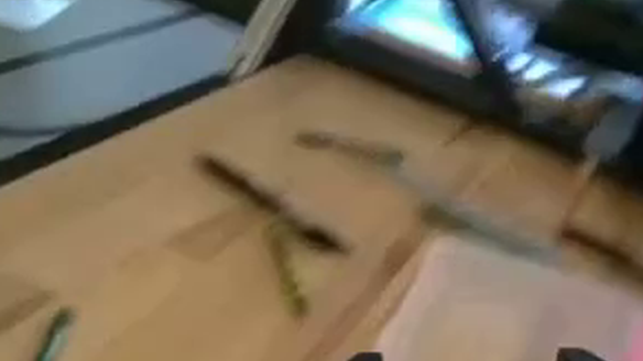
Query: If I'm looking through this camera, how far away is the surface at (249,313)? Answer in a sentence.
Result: The distance from the camera to the surface at (249,313) is 38.4 centimetres.
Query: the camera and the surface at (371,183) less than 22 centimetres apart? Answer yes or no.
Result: No.
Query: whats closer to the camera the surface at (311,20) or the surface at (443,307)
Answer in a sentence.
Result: Between the surface at (443,307) and the surface at (311,20), the nearer to the camera turns out to be the surface at (443,307).
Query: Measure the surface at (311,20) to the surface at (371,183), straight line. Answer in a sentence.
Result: Measured point to point, the surface at (311,20) and the surface at (371,183) are 23.9 centimetres apart.
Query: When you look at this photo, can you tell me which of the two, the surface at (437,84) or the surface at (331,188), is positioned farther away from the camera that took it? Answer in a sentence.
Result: Looking at the surface at (437,84) and the surface at (331,188), the one further back is the surface at (437,84).
